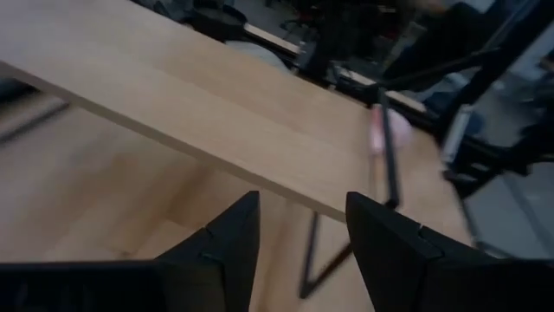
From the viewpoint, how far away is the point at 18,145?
33.0cm

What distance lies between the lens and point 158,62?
11.01 inches

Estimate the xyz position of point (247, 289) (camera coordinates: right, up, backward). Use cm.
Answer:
(-0.9, -3.9, -8.3)

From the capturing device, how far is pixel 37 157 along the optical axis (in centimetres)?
32.8

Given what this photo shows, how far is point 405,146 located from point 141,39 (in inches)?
23.78

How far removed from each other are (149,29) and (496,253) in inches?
107.91

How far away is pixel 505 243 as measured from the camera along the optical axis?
2302 millimetres

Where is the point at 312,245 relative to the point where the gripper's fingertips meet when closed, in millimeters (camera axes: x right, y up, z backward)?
(36, -100, -274)

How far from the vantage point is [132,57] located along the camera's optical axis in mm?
270

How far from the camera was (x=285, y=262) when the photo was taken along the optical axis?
35.3cm

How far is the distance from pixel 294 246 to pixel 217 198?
0.121 metres

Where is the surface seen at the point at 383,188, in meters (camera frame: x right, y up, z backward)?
(0.083, -0.024, -0.223)

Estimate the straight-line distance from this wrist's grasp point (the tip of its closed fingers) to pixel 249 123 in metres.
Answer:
0.165

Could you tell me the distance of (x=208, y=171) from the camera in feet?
1.330

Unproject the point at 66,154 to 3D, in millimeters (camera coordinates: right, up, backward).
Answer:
(-263, 5, -343)

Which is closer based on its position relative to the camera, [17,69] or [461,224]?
[17,69]

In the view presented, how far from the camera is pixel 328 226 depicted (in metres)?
0.417

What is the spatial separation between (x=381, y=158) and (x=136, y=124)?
216mm

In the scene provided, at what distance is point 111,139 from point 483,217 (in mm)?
2962

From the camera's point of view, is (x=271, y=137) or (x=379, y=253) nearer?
(x=379, y=253)

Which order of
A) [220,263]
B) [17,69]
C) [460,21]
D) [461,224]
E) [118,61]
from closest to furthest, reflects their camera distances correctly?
[220,263] → [17,69] → [118,61] → [461,224] → [460,21]

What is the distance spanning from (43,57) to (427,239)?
0.297 metres

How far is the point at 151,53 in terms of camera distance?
0.288 metres

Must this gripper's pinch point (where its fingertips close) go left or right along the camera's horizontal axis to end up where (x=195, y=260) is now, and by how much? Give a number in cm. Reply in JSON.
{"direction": "left", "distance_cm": 2.8}

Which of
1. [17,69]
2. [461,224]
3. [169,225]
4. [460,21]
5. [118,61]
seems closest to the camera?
[17,69]

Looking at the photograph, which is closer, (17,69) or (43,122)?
(17,69)

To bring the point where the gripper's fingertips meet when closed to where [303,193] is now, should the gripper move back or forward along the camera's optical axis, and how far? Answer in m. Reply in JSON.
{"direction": "forward", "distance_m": 0.111}
